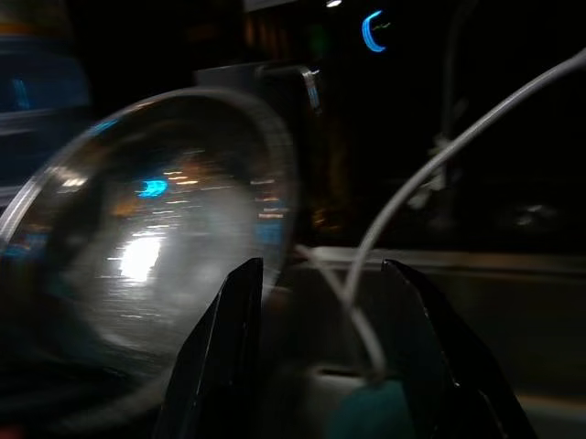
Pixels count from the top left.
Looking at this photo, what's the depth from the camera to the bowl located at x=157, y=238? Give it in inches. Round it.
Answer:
7 in from the camera.
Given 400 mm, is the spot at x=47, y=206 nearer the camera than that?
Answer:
Yes
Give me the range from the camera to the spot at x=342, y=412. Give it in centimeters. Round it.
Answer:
48 cm.
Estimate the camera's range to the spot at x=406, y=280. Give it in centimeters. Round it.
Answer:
Close to 10 cm.
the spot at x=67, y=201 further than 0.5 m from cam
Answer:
No
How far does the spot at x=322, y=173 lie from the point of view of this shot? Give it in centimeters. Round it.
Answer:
It's about 50 cm away.
